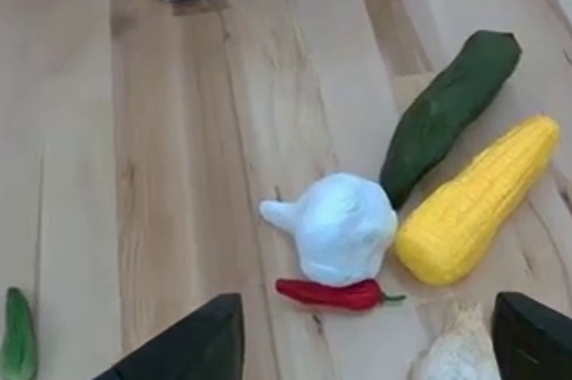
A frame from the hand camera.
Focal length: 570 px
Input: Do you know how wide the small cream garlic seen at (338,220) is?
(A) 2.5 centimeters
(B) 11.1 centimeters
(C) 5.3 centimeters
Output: C
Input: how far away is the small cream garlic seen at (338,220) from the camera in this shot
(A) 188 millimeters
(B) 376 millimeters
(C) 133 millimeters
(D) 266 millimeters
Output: D
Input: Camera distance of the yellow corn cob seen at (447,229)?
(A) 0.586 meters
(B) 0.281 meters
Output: B
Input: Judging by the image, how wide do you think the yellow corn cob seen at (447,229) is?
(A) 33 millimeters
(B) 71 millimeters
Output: A
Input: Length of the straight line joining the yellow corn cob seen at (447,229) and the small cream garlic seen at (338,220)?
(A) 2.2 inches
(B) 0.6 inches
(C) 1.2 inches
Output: A
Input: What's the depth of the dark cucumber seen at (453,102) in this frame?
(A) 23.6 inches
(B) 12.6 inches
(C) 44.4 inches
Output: B
